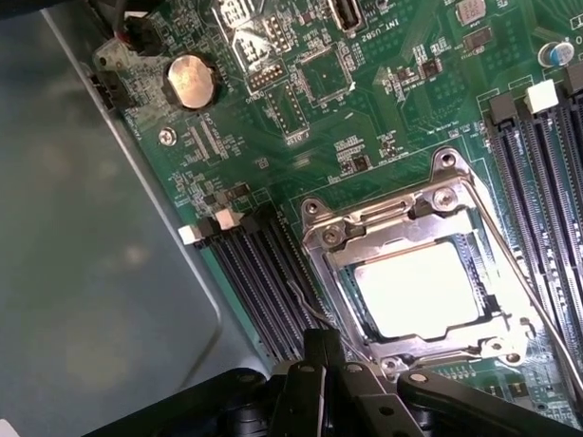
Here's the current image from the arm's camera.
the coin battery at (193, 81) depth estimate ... 14.7 cm
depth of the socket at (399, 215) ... 14.5 cm
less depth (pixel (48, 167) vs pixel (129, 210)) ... pixel (48, 167)
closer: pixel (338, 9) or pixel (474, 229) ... pixel (338, 9)
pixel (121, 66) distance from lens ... 15.9 cm
